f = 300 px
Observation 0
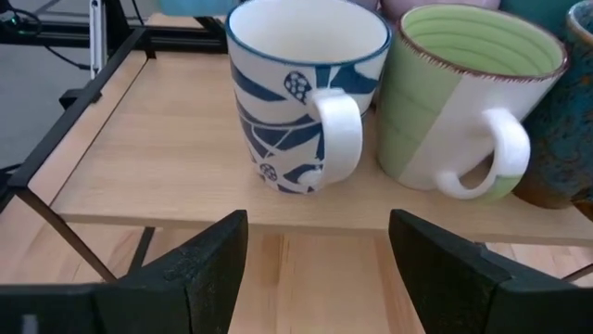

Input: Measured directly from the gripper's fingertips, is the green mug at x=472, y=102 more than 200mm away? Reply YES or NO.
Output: NO
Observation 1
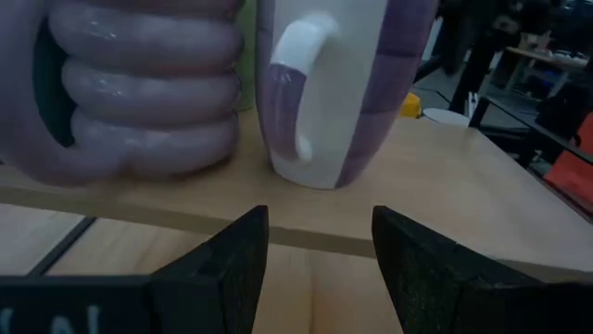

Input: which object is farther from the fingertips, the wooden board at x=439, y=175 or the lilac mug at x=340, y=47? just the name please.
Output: the wooden board
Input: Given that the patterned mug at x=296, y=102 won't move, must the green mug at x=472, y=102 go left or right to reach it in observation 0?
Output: left
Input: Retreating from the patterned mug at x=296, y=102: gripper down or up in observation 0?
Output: down
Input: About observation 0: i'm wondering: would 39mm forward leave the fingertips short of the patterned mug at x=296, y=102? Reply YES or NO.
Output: YES
